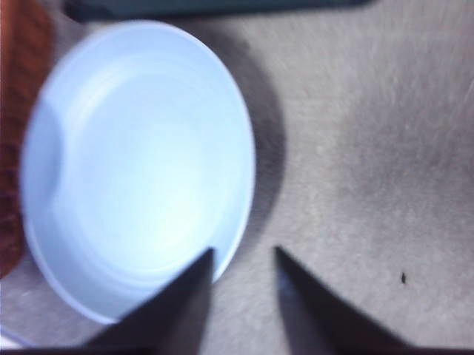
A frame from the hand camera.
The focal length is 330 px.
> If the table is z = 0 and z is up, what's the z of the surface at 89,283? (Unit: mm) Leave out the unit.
16
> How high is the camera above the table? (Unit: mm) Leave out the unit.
192
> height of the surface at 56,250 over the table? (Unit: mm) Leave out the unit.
20
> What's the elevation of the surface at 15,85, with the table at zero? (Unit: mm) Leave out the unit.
36
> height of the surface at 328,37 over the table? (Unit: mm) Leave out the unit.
0
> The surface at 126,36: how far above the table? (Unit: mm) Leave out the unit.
20
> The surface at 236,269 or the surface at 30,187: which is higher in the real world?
surface at 30,187
